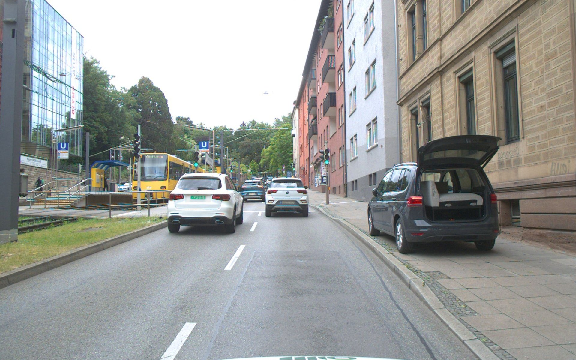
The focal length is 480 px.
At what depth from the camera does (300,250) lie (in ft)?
35.5

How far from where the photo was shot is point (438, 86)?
15.2m

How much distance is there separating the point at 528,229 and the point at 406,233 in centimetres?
312

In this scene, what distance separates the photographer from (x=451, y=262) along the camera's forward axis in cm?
808

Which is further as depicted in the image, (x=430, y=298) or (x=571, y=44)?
(x=571, y=44)

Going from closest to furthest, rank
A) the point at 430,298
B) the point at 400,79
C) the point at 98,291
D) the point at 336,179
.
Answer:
1. the point at 430,298
2. the point at 98,291
3. the point at 400,79
4. the point at 336,179

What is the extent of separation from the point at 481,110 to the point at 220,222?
7153 mm

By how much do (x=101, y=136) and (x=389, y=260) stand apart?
62294 millimetres

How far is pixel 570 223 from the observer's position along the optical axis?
339 inches

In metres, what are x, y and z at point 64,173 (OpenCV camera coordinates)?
(-26.24, -0.39, 55.74)

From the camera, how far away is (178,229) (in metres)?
12.7

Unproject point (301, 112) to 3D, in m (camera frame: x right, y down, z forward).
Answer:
(1.31, -9.25, 72.95)

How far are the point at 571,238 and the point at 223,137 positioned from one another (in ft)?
116

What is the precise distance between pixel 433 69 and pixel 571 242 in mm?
8217

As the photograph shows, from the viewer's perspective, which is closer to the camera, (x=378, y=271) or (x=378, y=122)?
(x=378, y=271)

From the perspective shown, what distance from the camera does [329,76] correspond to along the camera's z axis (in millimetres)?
38713

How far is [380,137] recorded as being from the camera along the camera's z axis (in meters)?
23.0

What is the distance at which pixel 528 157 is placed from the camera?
10139 mm

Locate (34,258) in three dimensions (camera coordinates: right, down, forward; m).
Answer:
(-4.42, 1.33, 8.29)

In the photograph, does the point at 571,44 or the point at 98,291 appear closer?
the point at 98,291

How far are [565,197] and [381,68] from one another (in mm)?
15021

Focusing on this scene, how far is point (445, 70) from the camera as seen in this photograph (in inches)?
569

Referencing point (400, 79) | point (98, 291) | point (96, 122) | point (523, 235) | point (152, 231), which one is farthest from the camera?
point (96, 122)
